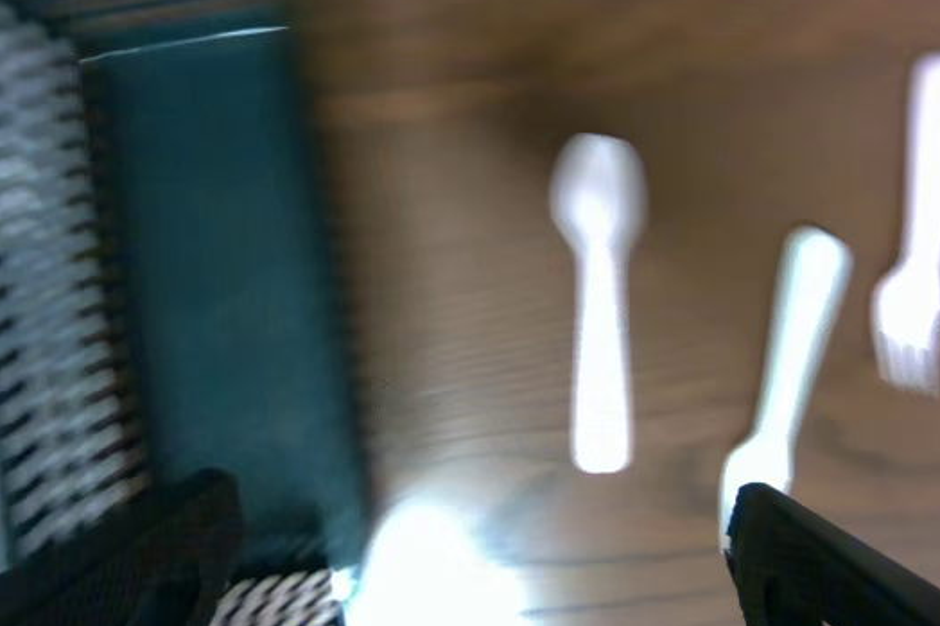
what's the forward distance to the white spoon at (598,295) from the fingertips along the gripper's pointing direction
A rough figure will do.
19 cm
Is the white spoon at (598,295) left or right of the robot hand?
right
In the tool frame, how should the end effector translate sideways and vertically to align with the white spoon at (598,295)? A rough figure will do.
right: 6 cm, then down: 4 cm
